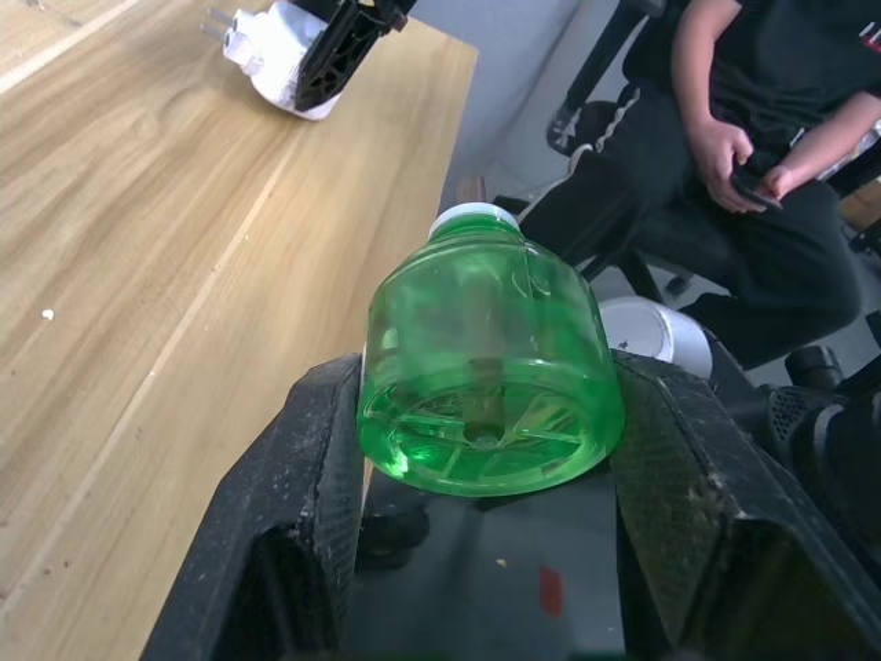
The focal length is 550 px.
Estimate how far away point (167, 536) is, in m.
0.188
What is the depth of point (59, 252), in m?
0.236
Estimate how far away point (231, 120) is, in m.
0.330
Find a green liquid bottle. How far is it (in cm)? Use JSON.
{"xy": [490, 395], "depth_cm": 7.8}
